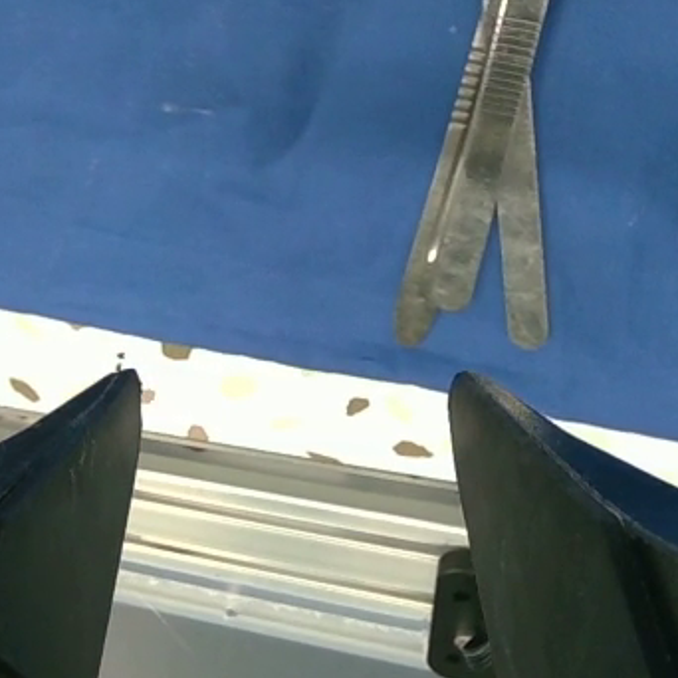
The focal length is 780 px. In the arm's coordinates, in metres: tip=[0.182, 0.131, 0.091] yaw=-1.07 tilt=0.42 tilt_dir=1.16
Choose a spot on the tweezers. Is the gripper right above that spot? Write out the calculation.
Tweezers: pixel (486, 171)
Spot straight below the gripper: (371, 217)
Error right in the picture ~ 0.029 m
Error up in the picture ~ 0.016 m
Picture right, in the arm's axes = (cos(yaw), sin(yaw)) = (cos(-1.07), sin(-1.07)) = (0.480, -0.877)
Picture up, in the arm's axes = (-sin(yaw), cos(yaw)) = (0.877, 0.480)
Move = error right * picture right + error up * picture up = 0.029 * (0.480, -0.877) + 0.016 * (0.877, 0.480) = (0.028, -0.018) m
Goal = tip + move = (0.182, 0.131) + (0.028, -0.018) = (0.210, 0.113) m
Length of the move = sqrt(0.028**2 + (-0.018)**2) = 0.033 m
Lined up (within 0.02 m)? 0.033 >= 0.02, so no
